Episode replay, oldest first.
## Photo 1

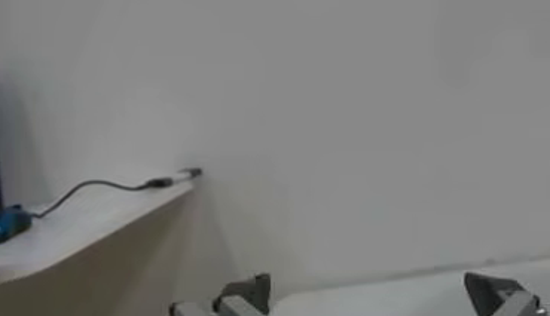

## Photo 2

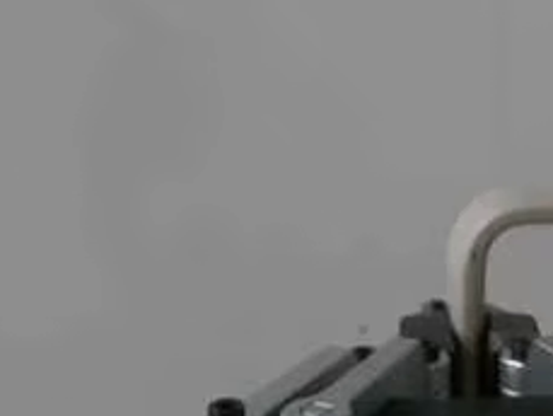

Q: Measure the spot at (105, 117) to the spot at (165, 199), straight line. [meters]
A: roughly 0.060 metres
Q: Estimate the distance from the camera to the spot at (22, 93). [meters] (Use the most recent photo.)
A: Maybe 0.501 metres.
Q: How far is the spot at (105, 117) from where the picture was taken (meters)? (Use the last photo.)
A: Its depth is about 0.495 metres.
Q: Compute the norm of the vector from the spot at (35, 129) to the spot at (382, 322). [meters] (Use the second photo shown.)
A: approx 0.239 metres
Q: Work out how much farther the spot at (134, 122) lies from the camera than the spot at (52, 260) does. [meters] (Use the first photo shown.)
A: The spot at (134, 122) is farther by 0.318 metres.
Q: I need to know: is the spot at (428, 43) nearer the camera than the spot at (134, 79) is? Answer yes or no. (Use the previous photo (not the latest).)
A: yes
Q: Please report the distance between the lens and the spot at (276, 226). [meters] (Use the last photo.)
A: 0.491 metres from the camera.
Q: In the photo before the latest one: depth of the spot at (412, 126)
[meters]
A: It's about 0.676 metres away.
